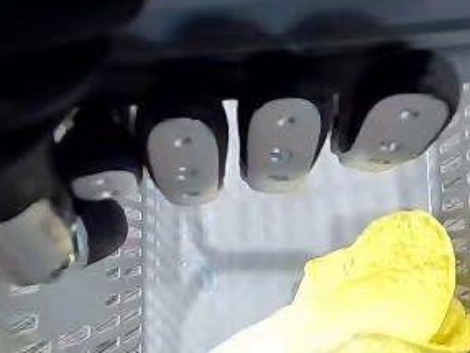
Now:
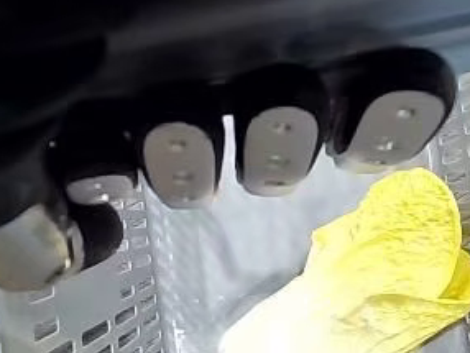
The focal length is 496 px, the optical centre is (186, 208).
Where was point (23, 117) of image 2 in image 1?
on the gripper
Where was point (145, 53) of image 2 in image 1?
on the gripper
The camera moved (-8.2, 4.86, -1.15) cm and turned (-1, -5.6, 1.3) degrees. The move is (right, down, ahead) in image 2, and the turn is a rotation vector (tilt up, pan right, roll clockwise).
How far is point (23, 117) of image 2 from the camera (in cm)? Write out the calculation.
In image 1: it moves with the camera, so can't triangulate
Depth ≈ 6.2 cm
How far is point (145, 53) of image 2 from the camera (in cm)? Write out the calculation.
In image 1: it moves with the camera, so can't triangulate
Depth ≈ 7.9 cm
